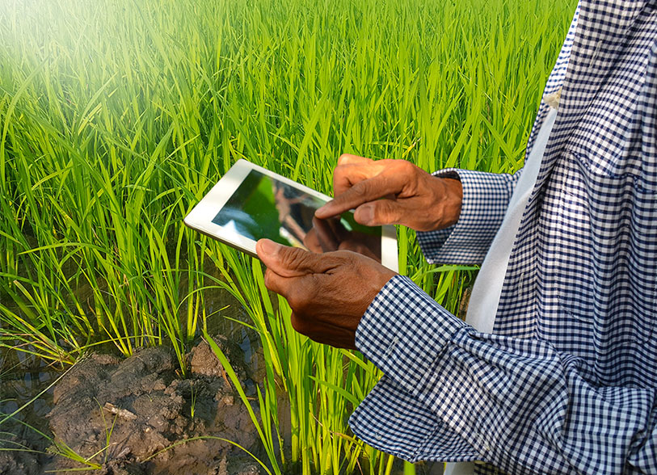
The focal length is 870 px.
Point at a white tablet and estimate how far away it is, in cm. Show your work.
Location: (282, 216)
Edges: (203, 199), (395, 244)
Size in pixels = √((395 - 203)² + (244 - 199)²) = 197 px
Real size ≈ 18.0 cm
Distance from the camera = focal length · real size / size in pixels = 870 · 18.0 / 197 = 79.5 cm
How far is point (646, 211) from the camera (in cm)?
59.4
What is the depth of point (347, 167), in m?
0.872
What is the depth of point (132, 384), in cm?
107.6
